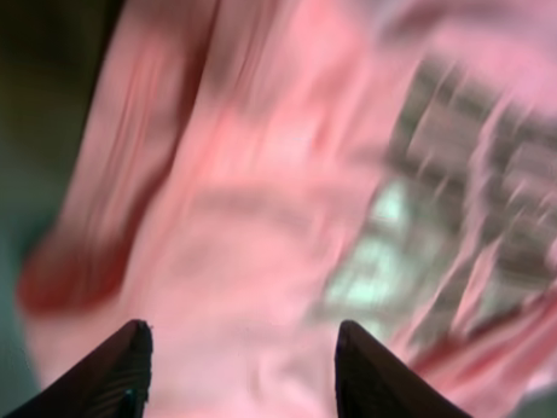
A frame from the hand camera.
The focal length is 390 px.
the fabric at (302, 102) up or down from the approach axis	up
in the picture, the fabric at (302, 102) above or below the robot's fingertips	above
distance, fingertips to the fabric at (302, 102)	12.6 centimeters
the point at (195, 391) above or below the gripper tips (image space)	below
